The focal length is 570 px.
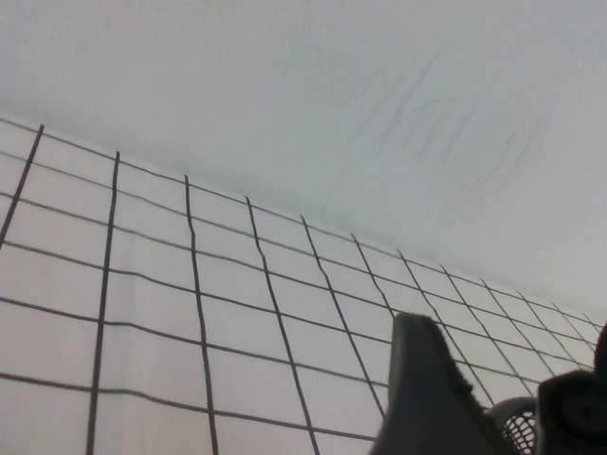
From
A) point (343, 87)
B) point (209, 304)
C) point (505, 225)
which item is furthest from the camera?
point (505, 225)

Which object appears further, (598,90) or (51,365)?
(598,90)

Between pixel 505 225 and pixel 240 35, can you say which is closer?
pixel 240 35

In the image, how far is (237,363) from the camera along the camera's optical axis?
0.930 feet

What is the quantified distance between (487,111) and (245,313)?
259 mm

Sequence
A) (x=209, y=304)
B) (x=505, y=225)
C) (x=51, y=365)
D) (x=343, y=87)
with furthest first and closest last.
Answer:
(x=505, y=225) → (x=343, y=87) → (x=209, y=304) → (x=51, y=365)

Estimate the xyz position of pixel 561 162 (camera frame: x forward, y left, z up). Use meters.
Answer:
(0.492, -0.224, 0.062)

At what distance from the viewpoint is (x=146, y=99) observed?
0.386 meters

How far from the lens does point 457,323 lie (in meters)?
0.444

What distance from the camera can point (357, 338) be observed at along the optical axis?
1.162 ft

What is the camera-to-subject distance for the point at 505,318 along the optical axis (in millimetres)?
497

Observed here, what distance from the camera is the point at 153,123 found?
397 millimetres

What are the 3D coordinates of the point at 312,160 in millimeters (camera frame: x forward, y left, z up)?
(438, -11, 57)

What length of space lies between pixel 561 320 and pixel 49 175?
46.8cm

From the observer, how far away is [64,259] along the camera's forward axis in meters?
0.290

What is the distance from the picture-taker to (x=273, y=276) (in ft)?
1.223

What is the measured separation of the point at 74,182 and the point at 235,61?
0.131 meters

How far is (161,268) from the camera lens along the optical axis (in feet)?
1.056

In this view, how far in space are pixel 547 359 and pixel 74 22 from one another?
0.422m

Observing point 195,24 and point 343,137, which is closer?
point 195,24

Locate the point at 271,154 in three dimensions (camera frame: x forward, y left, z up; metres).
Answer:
(0.428, 0.019, 0.061)

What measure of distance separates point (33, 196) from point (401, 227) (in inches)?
11.51

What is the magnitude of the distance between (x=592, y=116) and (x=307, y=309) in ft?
0.976
